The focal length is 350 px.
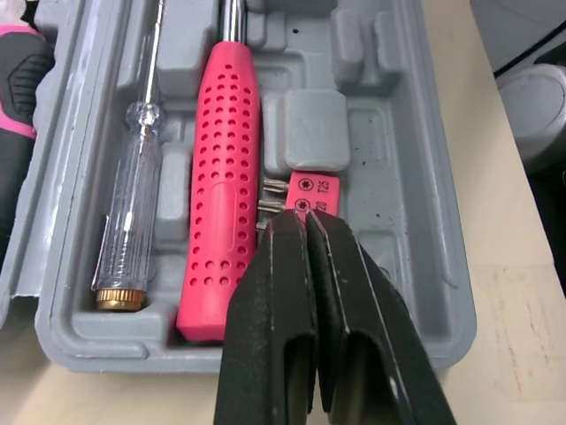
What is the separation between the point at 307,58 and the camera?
0.469 ft

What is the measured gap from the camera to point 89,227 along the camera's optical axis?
0.342 feet

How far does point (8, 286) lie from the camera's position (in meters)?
0.095

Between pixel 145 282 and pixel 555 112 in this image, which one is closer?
pixel 145 282

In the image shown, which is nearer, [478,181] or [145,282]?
[145,282]

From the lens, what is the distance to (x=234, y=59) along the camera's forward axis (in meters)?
0.124

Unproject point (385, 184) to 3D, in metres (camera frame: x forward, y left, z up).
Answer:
(0.127, -0.038, 0.010)

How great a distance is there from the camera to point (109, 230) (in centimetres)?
10.8

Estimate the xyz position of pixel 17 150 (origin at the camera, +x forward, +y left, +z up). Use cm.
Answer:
(11.1, 8.6, 2.0)

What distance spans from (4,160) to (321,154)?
10.2 centimetres

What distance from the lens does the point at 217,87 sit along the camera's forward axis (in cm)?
12.0

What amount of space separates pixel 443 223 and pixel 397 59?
67mm

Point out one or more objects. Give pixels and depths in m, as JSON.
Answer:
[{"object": "pink perforated handle", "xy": [225, 178], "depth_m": 0.111}, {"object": "small pink bit strip", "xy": [312, 190], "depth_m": 0.115}]

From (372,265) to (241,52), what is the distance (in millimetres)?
96

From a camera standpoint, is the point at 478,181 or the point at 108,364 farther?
the point at 478,181

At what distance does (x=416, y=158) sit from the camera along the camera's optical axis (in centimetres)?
12.2

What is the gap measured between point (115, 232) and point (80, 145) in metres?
0.029

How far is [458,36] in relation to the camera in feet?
0.532
